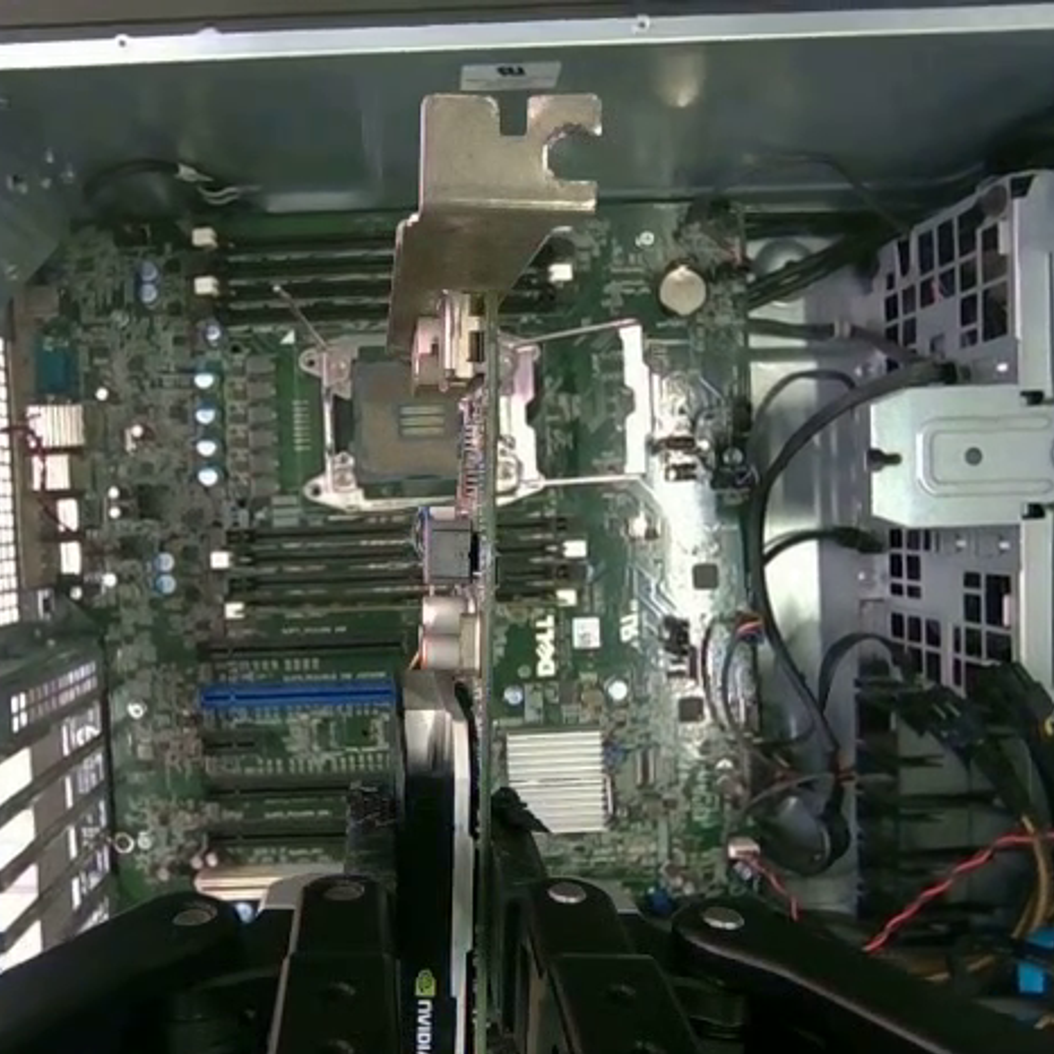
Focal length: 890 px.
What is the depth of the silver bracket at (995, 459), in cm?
30.8
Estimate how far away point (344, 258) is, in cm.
37.9
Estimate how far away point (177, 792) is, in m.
0.39
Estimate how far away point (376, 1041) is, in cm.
7.5
